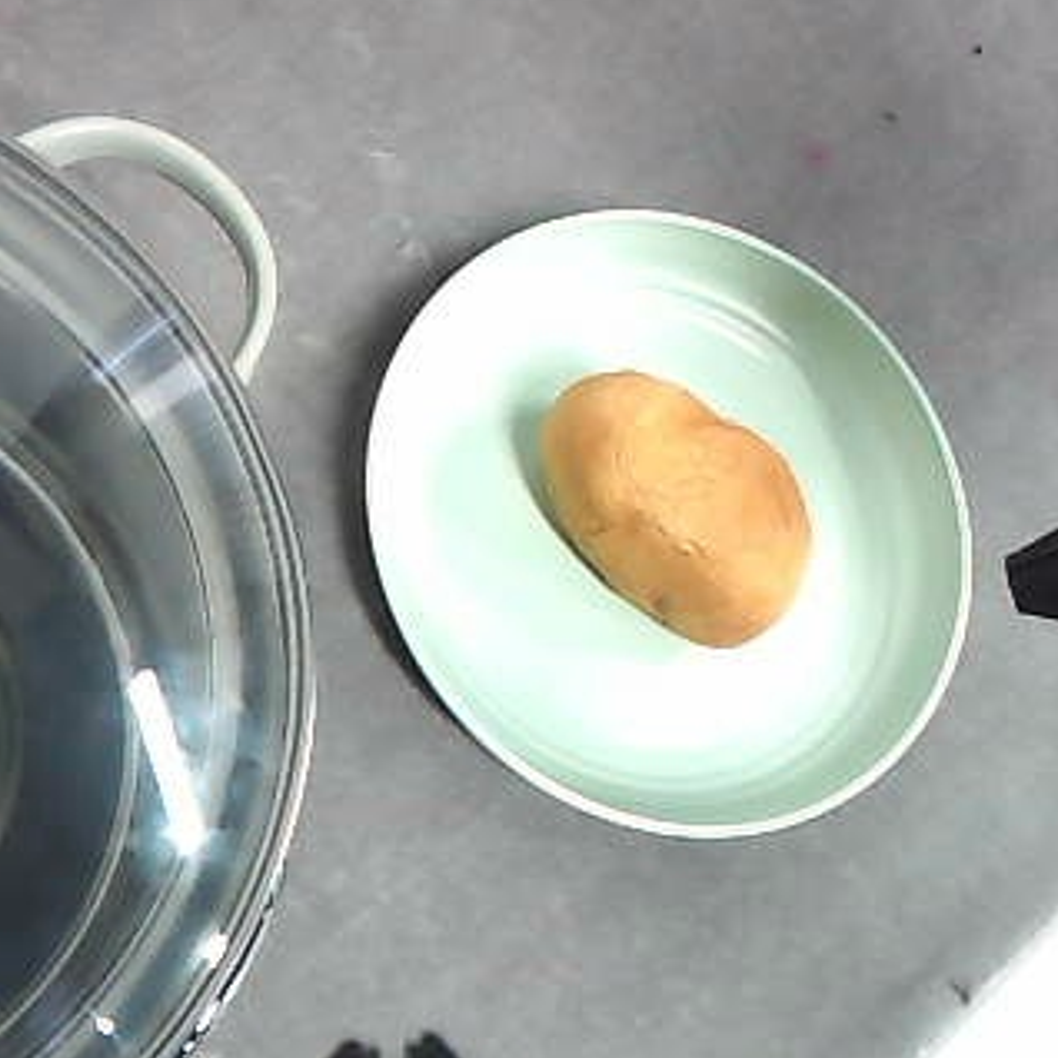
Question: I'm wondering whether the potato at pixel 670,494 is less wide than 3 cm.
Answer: no

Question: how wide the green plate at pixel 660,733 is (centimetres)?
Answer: 20.5 cm

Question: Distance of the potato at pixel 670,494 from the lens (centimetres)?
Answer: 45.2 cm

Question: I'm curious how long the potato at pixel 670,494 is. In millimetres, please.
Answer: 94 mm

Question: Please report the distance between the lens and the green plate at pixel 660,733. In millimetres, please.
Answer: 481 mm

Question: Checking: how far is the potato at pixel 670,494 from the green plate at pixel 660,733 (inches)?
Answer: 3.1 in

